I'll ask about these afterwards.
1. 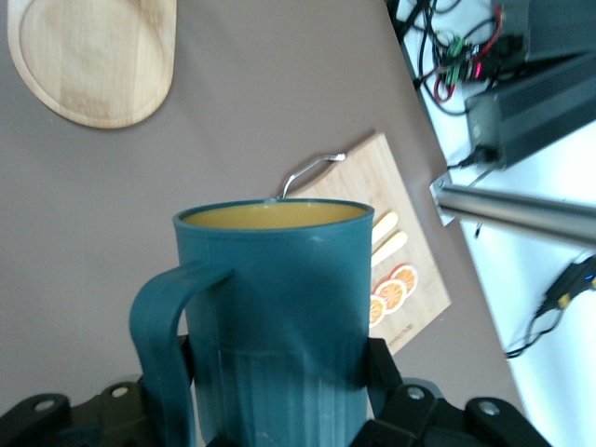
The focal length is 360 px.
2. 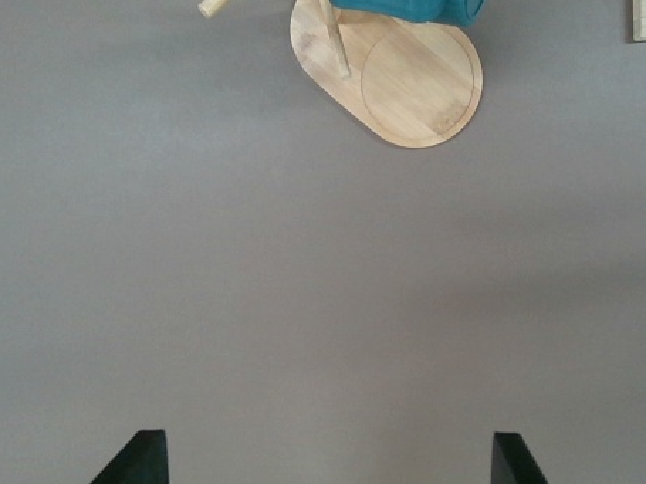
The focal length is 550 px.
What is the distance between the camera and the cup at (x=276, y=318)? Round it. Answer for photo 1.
11 centimetres

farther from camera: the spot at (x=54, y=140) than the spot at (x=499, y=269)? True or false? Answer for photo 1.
false

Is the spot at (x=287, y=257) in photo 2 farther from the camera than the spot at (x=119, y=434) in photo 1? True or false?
true

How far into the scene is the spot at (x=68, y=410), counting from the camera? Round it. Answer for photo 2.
67 centimetres

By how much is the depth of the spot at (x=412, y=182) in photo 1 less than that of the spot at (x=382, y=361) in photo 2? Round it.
9 centimetres

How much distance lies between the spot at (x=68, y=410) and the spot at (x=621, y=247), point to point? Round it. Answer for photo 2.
68 centimetres

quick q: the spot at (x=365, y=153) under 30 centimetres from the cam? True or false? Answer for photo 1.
false

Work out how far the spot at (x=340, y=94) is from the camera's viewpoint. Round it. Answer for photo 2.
59 centimetres

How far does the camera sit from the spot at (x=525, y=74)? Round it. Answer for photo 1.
55 centimetres

